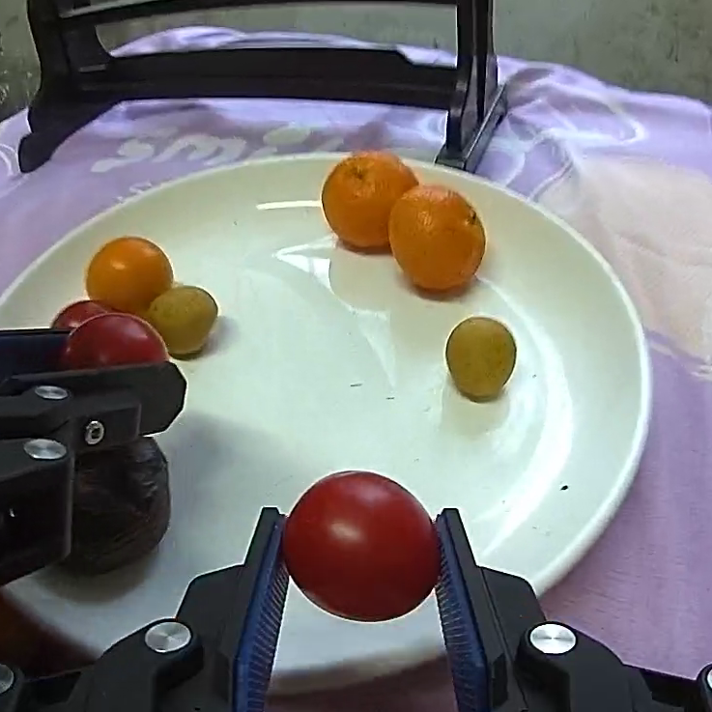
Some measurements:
If the camera's view of one object were obstructed by the other after lining them up, which would be doing the obstructing, the red cherry tomato at 360,544 or the orange tomato at 129,273?
Answer:
The red cherry tomato
A robot must reject the incorrect claim about distance to the camera. Which does it reject: the orange tomato at 129,273 is nearer or the red cherry tomato at 360,544 is nearer?
Answer:
The orange tomato is nearer
Does a push to the right in the image carry the red cherry tomato at 360,544 away from or toward the orange tomato at 129,273?
Answer:
Away from
Measuring horizontal pixel position from the image's left edge, is the orange tomato at 129,273 farther from that edge than the red cherry tomato at 360,544?
Answer:
No
